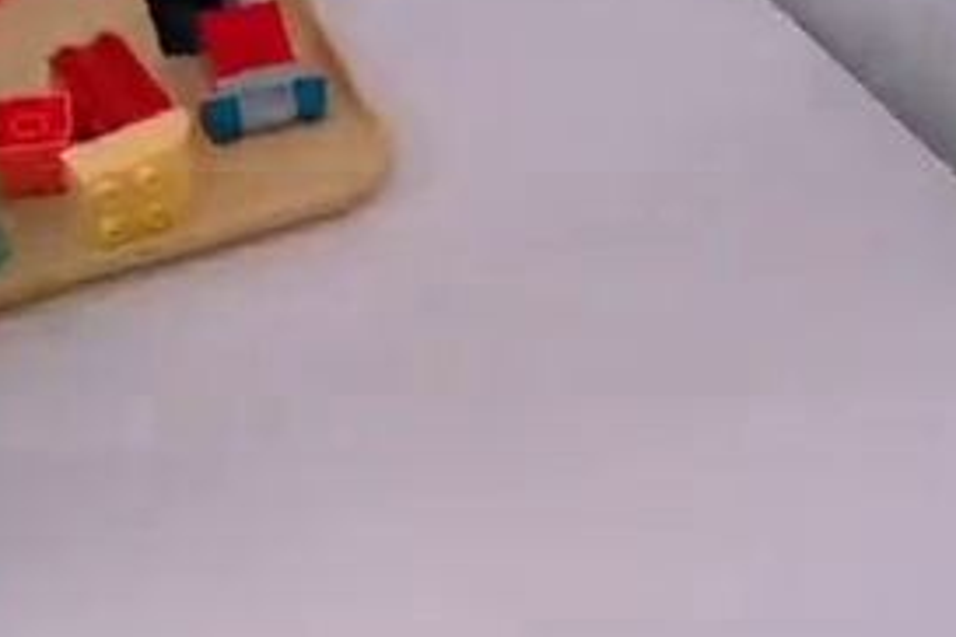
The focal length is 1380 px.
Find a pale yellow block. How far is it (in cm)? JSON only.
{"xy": [134, 173], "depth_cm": 47.7}
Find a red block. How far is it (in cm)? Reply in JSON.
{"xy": [33, 124], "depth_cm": 50.8}
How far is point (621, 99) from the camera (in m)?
0.535
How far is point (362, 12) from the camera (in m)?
0.580
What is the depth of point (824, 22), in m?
0.581
